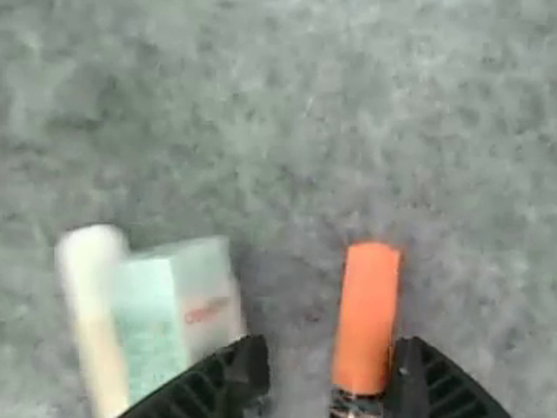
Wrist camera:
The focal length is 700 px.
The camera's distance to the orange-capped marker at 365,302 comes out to 121mm.
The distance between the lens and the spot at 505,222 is 125mm.
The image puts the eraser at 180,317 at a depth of 120mm.
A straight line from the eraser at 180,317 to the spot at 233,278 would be 16mm long.
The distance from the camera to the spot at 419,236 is 128mm.
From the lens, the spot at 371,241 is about 129mm away.
